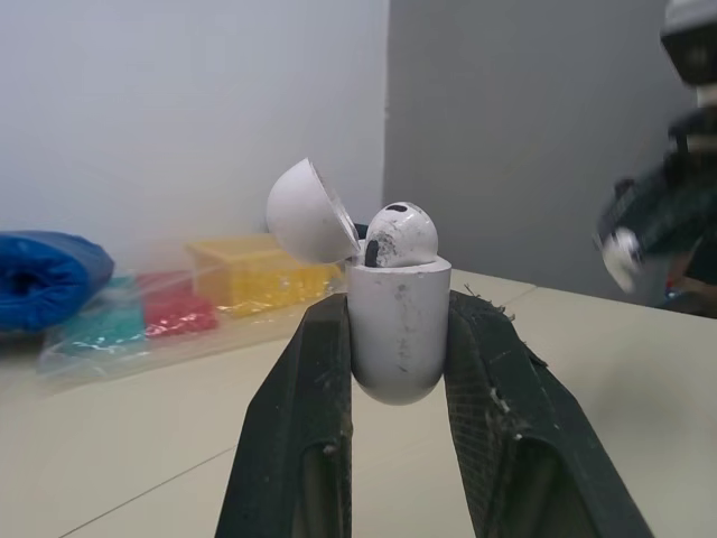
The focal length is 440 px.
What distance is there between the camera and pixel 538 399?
6.2 centimetres

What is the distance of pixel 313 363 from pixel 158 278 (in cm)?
50.1

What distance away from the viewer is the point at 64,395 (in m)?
0.346

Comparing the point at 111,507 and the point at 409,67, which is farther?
the point at 409,67

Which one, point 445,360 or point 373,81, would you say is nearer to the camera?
point 445,360

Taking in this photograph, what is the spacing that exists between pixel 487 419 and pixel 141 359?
392 millimetres

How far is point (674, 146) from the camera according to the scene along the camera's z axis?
0.674 feet

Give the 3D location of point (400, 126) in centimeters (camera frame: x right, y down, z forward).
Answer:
(8.1, -28.7, 88.3)

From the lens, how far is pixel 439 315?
82 mm

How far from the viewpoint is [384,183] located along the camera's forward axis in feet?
3.052

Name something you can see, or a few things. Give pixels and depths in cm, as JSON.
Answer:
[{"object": "earbud case", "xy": [398, 337], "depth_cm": 8.0}]

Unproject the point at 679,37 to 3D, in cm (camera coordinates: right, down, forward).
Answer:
(14.0, -10.2, 19.2)

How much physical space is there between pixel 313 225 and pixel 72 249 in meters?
0.419

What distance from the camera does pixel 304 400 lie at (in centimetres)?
6.3

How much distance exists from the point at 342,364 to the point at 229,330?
0.406 m

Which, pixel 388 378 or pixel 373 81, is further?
pixel 373 81

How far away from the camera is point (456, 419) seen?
7.9 cm

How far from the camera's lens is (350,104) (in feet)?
2.725
